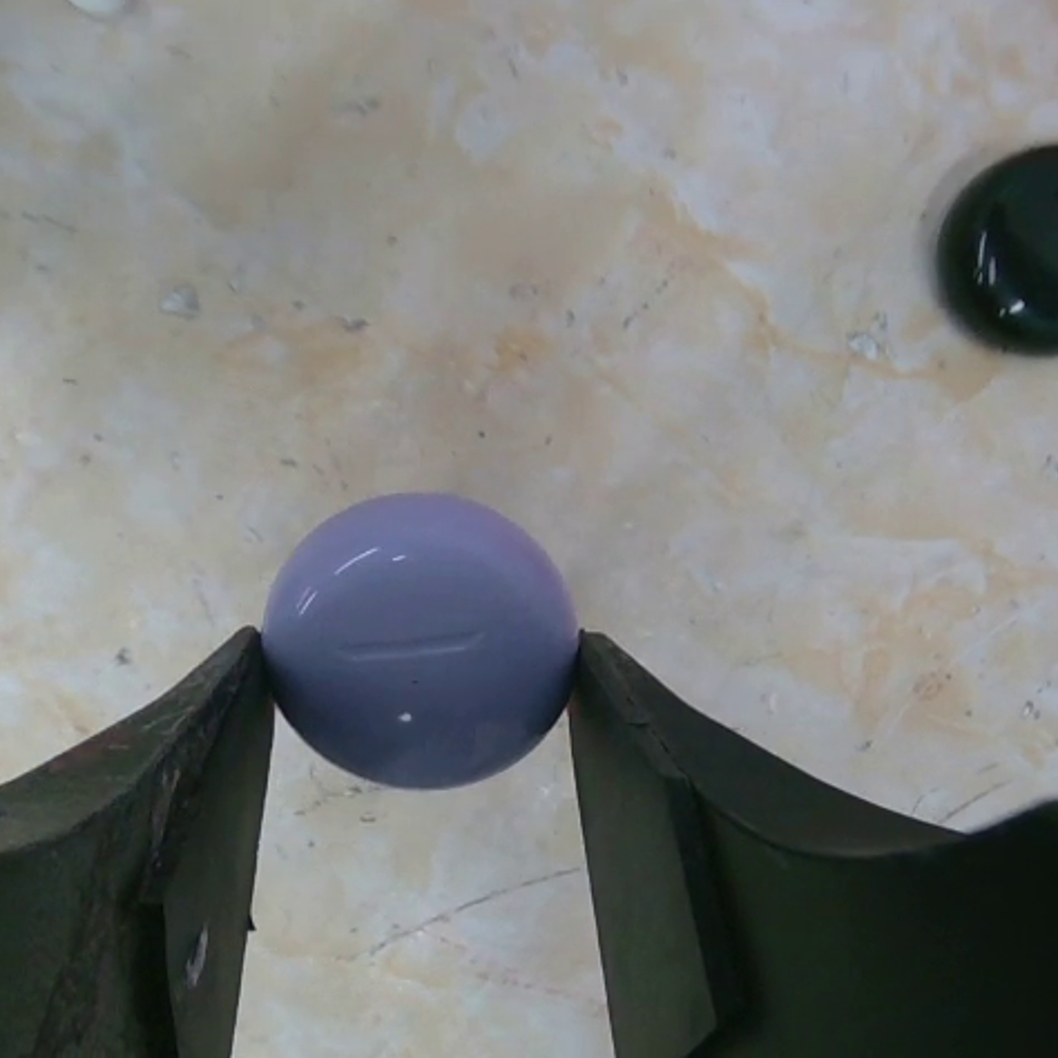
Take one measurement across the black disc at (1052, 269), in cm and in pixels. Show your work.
Real size ≈ 4.7 cm
Edge pixels: (1052, 146), (1052, 353)
Size in the image = 353 - 146 = 207 px
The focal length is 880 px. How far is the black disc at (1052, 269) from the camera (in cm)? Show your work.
Distance from the camera = focal length × real size / size in the image = 880 × 4.7 / 207 = 20.0 cm
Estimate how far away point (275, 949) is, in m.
0.223
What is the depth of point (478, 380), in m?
0.217
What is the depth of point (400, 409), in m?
0.217
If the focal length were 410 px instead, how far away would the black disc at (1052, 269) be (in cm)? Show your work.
Distance from the camera = focal length × real size / size in the image = 410 × 4.7 / 207 = 9.3 cm
